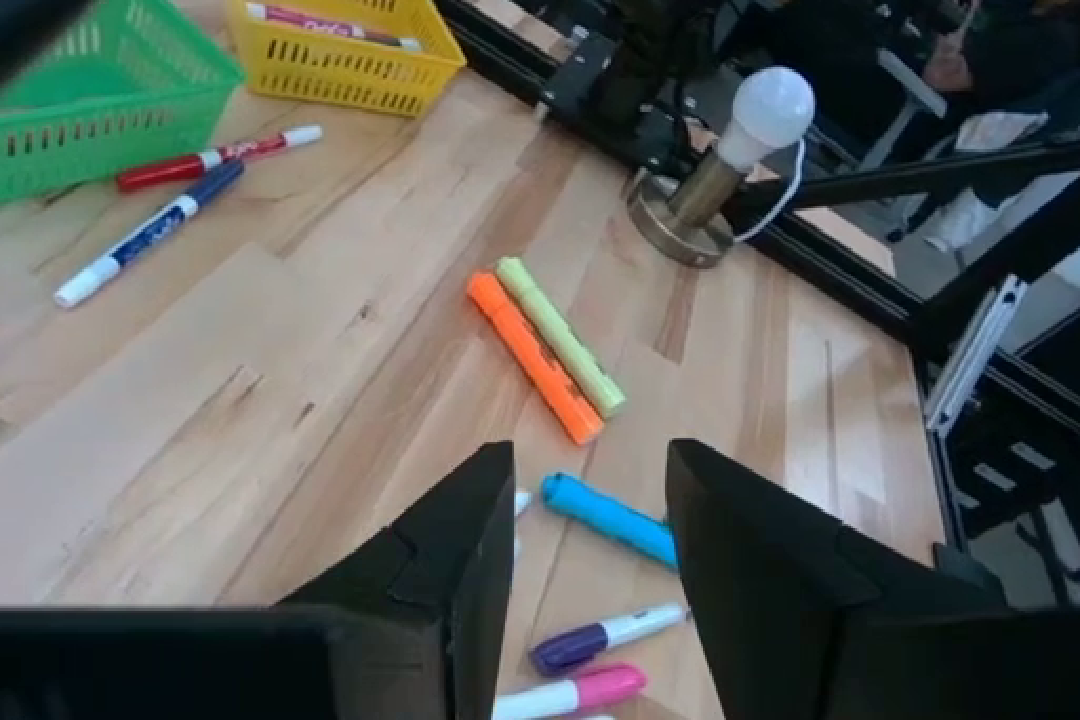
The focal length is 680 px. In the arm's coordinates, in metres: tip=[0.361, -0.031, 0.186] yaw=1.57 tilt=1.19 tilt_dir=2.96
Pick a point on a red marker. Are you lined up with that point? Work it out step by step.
Red marker: pixel (186, 167)
Where the gripper would land if lowered straight down: below the picture
Offset right in the picture ≈ -0.146 m
Offset up in the picture ≈ 0.273 m
Picture right, in the arm's axes = (cos(yaw), sin(yaw)) = (cos(1.57), sin(1.57)) = (0.001, 1.000)
Picture up, in the arm's axes = (-sin(yaw), cos(yaw)) = (-1.000, 0.001)
Move = offset right × picture right + offset up × picture up = -0.146 × (0.001, 1.000) + 0.273 × (-1.000, 0.001) = (-0.273, -0.146) m
Goal = tip + move = (0.361, -0.031) + (-0.273, -0.146) = (0.088, -0.177) m
Length of the move = √((-0.273)² + (-0.146)²) = 0.310 m
Lined up (within 0.02 m)? 0.310 ≥ 0.02, so no
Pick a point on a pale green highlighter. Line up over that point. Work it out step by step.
Pale green highlighter: pixel (603, 392)
Where the gripper would land if lowered straight down: below the picture
Offset right in the picture ≈ 0.107 m
Offset up in the picture ≈ 0.204 m
Picture right, in the arm's axes = (cos(yaw), sin(yaw)) = (cos(1.57), sin(1.57)) = (0.001, 1.000)
Picture up, in the arm's axes = (-sin(yaw), cos(yaw)) = (-1.000, 0.001)
Move = offset right × picture right + offset up × picture up = 0.107 × (0.001, 1.000) + 0.204 × (-1.000, 0.001) = (-0.204, 0.107) m
Goal = tip + move = (0.361, -0.031) + (-0.204, 0.107) = (0.157, 0.076) m
Length of the move = √((-0.204)² + 0.107²) = 0.230 m
Already lined up (within 0.02 m)? 0.230 ≥ 0.02, so no
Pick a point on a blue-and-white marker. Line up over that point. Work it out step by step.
Blue-and-white marker: pixel (83, 285)
Where the gripper would land if lowered straight down: below the picture
Offset right in the picture ≈ -0.155 m
Offset up in the picture ≈ 0.173 m
Picture right, in the arm's axes = (cos(yaw), sin(yaw)) = (cos(1.57), sin(1.57)) = (0.001, 1.000)
Picture up, in the arm's axes = (-sin(yaw), cos(yaw)) = (-1.000, 0.001)
Move = offset right × picture right + offset up × picture up = -0.155 × (0.001, 1.000) + 0.173 × (-1.000, 0.001) = (-0.173, -0.155) m
Goal = tip + move = (0.361, -0.031) + (-0.173, -0.155) = (0.188, -0.186) m
Length of the move = √((-0.173)² + (-0.155)²) = 0.232 m
Already lined up (within 0.02 m)? 0.232 ≥ 0.02, so no
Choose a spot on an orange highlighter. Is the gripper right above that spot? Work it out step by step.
Orange highlighter: pixel (552, 380)
Where the gripper would land if lowered straight down: below the picture
Offset right in the picture ≈ 0.076 m
Offset up in the picture ≈ 0.204 m
Picture right, in the arm's axes = (cos(yaw), sin(yaw)) = (cos(1.57), sin(1.57)) = (0.001, 1.000)
Picture up, in the arm's axes = (-sin(yaw), cos(yaw)) = (-1.000, 0.001)
Move = offset right × picture right + offset up × picture up = 0.076 × (0.001, 1.000) + 0.204 × (-1.000, 0.001) = (-0.204, 0.076) m
Goal = tip + move = (0.361, -0.031) + (-0.204, 0.076) = (0.157, 0.045) m
Length of the move = √((-0.204)² + 0.076²) = 0.218 m
Lined up (within 0.02 m)? 0.218 ≥ 0.02, so no
